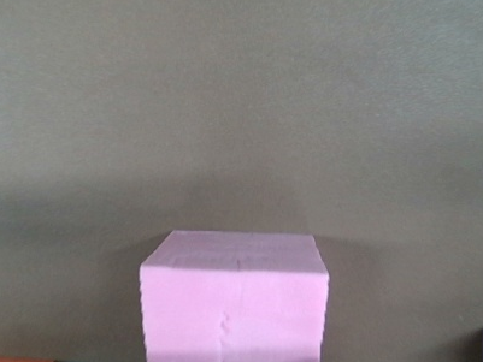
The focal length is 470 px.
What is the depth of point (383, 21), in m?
0.191
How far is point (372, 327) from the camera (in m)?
0.213
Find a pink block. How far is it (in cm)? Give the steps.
Location: (233, 301)
Edge pixels: (143, 329), (322, 336)
Size in pixels = √((322 - 143)² + (336 - 329)²) = 179 px
Physical size ≈ 6.1 cm
Distance = focal length · physical size / size in pixels = 470 · 6.1 / 179 = 16.0 cm
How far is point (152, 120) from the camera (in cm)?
20.5
